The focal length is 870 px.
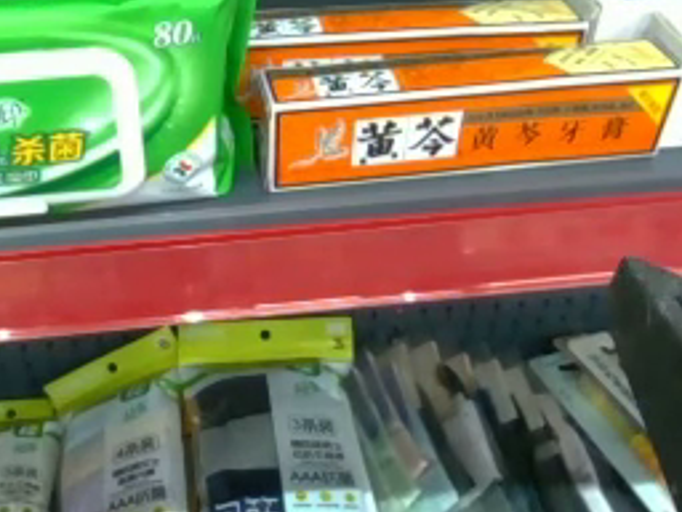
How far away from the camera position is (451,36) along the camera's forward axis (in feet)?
1.53

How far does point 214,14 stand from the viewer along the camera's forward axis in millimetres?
351

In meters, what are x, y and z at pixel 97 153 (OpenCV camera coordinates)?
(-0.107, -0.045, 0.375)

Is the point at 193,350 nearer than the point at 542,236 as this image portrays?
No

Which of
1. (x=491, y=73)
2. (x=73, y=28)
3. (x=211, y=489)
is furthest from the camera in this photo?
(x=211, y=489)

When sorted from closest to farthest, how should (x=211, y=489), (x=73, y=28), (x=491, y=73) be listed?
(x=73, y=28), (x=491, y=73), (x=211, y=489)

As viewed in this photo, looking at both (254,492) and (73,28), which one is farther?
(254,492)

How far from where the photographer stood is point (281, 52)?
17.40 inches

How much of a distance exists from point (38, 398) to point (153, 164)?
20.13 inches

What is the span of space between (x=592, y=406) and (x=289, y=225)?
0.74 m

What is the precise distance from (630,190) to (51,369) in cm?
57.8

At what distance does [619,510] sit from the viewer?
1049 mm

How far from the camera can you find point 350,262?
43.9cm

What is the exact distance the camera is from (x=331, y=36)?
18.06 inches

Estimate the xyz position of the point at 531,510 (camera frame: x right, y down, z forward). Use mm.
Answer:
(204, 279, 982)

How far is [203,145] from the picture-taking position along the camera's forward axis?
1.299 feet

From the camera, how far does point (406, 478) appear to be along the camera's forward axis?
890mm

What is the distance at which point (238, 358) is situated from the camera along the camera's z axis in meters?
0.84

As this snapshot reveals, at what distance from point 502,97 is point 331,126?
0.08 meters

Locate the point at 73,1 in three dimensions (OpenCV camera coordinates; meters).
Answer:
(-0.106, -0.101, 0.340)

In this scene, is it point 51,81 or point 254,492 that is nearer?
point 51,81

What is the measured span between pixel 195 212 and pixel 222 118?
4.4 cm

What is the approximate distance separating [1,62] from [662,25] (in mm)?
324
